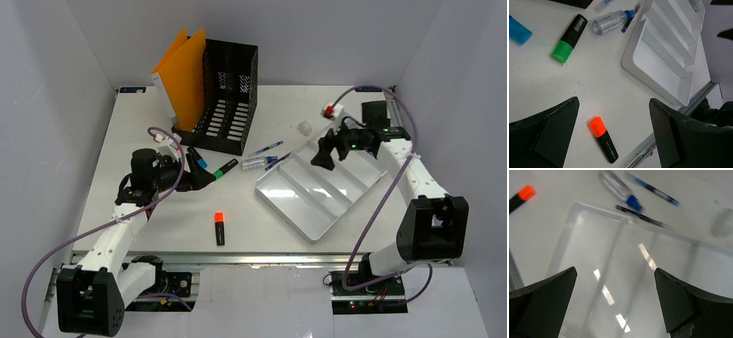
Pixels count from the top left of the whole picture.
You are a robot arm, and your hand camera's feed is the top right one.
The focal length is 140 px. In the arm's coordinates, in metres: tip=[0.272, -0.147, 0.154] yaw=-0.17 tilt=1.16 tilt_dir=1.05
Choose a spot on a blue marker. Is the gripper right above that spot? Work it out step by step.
Blue marker: at (518, 31)
Where the gripper would land: (570, 103)
Gap right in the image ≈ -0.091 m
Gap up in the image ≈ 0.104 m
Image right, in the arm's axes = (cos(yaw), sin(yaw)) = (cos(-0.17), sin(-0.17)) = (0.986, -0.169)
Image up, in the arm's axes = (-sin(yaw), cos(yaw)) = (0.169, 0.986)
Move = gap right × image right + gap up × image up = -0.091 × (0.986, -0.169) + 0.104 × (0.169, 0.986) = (-0.072, 0.118) m
New position = tip + move = (0.272, -0.147) + (-0.072, 0.118) = (0.200, -0.029) m
Length of the move = √((-0.072)² + 0.118²) = 0.138 m
Lined up (within 0.02 m)? 0.138 ≥ 0.02, so no
